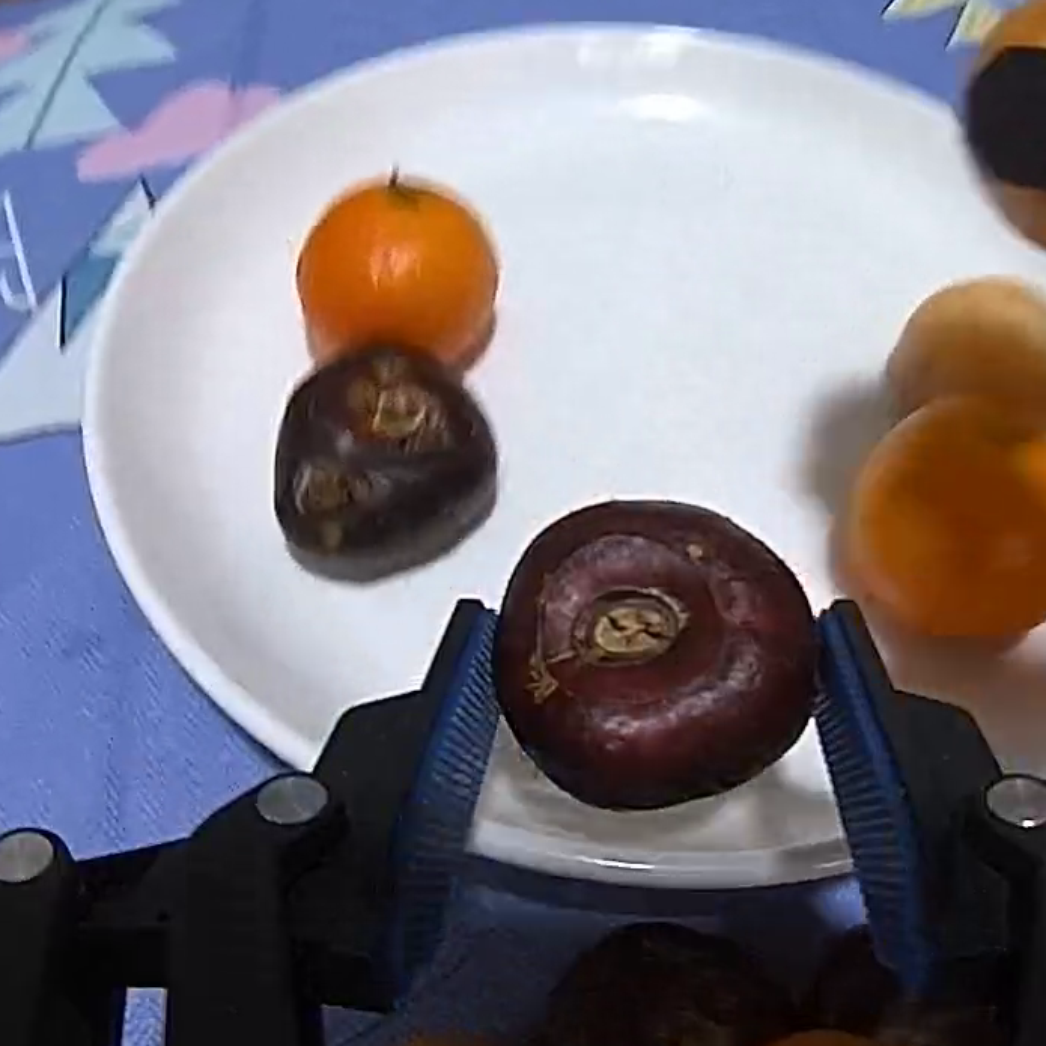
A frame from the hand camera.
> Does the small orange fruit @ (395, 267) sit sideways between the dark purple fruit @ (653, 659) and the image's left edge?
yes
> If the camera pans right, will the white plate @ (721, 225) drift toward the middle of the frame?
yes
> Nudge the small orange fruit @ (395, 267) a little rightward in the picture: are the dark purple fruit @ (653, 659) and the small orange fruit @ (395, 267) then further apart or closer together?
closer together
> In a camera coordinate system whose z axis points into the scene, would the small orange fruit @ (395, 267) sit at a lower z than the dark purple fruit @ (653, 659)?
no
